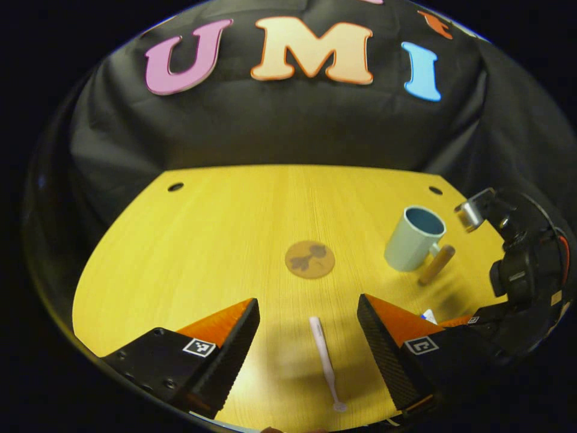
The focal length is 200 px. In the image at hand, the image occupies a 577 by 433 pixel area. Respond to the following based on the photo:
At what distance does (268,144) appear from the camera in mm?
571

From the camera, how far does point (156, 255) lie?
326 mm

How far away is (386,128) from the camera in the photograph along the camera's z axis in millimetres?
515

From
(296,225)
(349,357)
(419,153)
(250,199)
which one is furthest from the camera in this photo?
(419,153)

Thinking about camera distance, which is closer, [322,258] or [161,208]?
[322,258]

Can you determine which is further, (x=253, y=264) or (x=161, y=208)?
(x=161, y=208)

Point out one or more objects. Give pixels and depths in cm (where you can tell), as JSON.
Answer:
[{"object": "round brown coaster", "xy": [310, 260], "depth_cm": 31.7}, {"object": "light blue cup", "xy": [416, 238]}, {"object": "desktop", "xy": [211, 240], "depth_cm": 35.9}, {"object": "pale pink toothbrush", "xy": [323, 358]}]

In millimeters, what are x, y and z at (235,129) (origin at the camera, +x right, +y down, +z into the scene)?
(-171, -305, 527)

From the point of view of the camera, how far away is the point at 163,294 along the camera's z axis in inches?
10.10

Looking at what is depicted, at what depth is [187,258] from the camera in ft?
1.057

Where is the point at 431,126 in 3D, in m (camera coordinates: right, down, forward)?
(0.510, -0.382, 0.481)

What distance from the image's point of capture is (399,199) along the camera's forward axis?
0.474 metres

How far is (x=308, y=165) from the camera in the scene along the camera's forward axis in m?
0.630

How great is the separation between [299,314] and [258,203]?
30.1cm

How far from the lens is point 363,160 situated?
61.0 cm

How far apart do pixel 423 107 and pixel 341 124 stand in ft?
1.051

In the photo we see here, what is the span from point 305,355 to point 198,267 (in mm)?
240

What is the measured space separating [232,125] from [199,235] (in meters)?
0.389
